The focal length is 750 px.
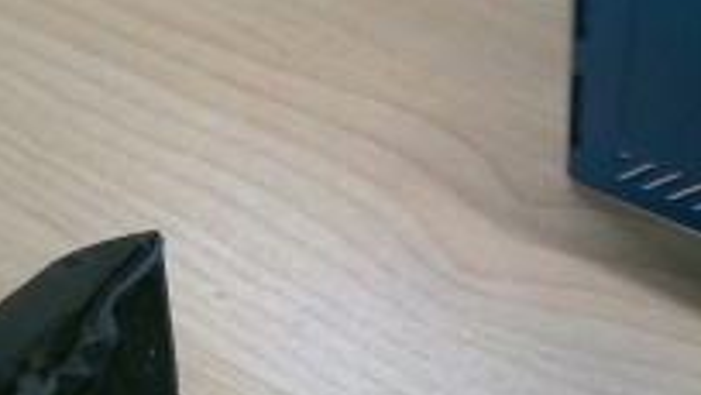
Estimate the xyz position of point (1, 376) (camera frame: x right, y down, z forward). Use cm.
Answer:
(-2.8, 1.4, 6.3)

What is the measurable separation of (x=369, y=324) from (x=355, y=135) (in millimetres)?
59

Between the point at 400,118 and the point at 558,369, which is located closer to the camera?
the point at 558,369

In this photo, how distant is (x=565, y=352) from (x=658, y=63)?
0.225 feet

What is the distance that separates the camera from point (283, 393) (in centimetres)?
17.8

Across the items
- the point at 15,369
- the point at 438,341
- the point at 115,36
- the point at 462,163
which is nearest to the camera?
the point at 15,369

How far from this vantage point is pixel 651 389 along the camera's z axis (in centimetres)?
15.8

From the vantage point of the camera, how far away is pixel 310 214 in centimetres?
20.5

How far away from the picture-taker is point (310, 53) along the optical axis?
239 millimetres

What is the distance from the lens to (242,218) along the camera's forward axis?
209 mm

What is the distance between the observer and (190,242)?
209 mm

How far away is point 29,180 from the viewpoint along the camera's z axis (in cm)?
23.5

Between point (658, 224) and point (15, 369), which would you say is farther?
point (658, 224)

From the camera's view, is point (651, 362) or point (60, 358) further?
point (651, 362)

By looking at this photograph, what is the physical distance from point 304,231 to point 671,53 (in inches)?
4.13

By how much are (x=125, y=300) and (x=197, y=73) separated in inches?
6.77

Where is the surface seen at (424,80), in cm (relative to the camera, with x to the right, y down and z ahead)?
(2.3, -3.5, 22.2)

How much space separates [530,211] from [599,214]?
18 mm

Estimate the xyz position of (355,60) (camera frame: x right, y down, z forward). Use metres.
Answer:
(0.002, -0.042, 0.233)

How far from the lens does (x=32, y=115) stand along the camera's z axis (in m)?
0.250

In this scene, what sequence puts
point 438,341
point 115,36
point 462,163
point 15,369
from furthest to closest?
1. point 115,36
2. point 462,163
3. point 438,341
4. point 15,369

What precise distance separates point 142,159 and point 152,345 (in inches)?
5.92

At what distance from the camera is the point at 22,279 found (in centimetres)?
21.5
